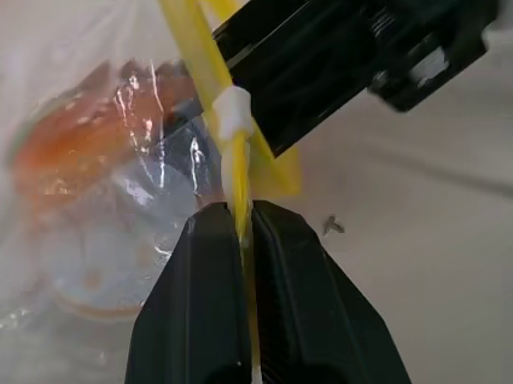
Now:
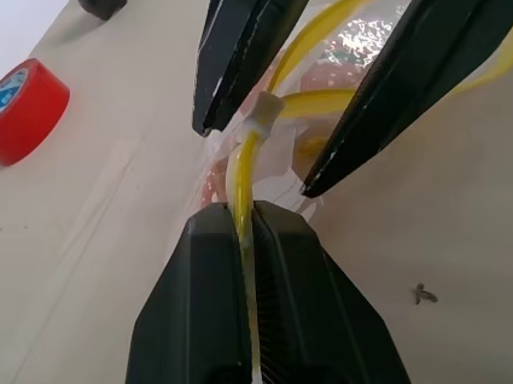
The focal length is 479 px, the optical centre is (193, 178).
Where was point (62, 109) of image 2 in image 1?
out of view
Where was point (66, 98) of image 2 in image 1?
out of view
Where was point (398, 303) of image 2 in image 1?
hidden
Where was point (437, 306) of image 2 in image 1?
[343, 238]
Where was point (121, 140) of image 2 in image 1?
[63, 25]
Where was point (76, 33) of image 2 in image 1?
out of view
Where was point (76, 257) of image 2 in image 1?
out of view
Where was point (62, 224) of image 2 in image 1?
out of view
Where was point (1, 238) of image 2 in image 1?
out of view
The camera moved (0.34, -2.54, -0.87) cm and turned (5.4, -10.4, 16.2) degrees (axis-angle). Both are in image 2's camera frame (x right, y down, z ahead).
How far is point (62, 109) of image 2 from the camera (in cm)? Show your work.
Same point in image 1: out of view, so can't triangulate
Depth by eye ~ 47.6 cm
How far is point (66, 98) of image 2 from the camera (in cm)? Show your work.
Same point in image 1: out of view, so can't triangulate
Depth by eye ~ 48.5 cm
